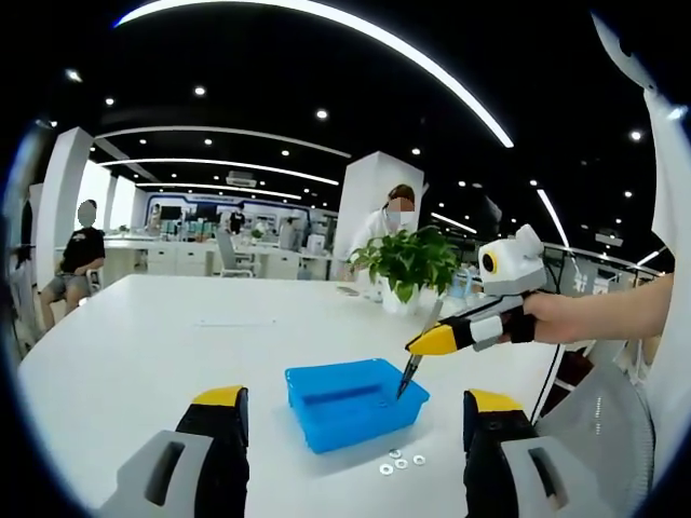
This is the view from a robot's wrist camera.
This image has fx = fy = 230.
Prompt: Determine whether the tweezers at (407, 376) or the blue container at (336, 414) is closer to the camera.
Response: The tweezers.

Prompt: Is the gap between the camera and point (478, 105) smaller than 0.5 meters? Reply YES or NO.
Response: NO.

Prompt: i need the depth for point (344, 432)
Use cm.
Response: 21.0 centimeters.

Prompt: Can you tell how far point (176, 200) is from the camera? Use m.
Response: 3.784 meters.

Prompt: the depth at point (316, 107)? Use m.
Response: 2.211 meters.

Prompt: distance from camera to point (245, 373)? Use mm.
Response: 331 millimeters.

